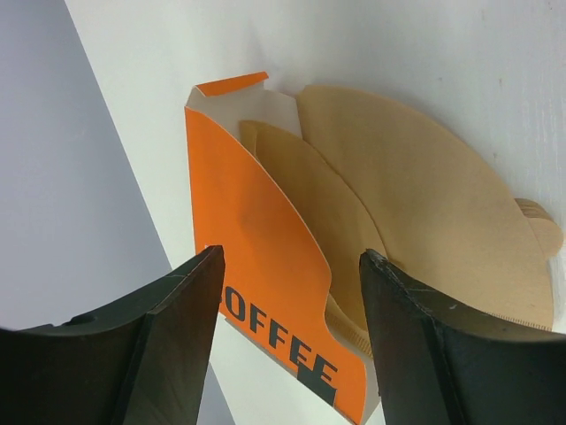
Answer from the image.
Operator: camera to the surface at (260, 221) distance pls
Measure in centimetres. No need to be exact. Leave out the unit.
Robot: 14
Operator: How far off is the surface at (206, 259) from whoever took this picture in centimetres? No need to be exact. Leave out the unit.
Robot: 13
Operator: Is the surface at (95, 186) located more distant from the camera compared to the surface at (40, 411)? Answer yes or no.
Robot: Yes
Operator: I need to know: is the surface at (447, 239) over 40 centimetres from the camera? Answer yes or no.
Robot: No
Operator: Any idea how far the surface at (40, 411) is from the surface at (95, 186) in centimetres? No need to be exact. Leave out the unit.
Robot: 37
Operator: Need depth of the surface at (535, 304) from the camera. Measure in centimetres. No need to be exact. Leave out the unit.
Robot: 16
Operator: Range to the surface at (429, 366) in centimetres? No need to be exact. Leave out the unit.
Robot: 7
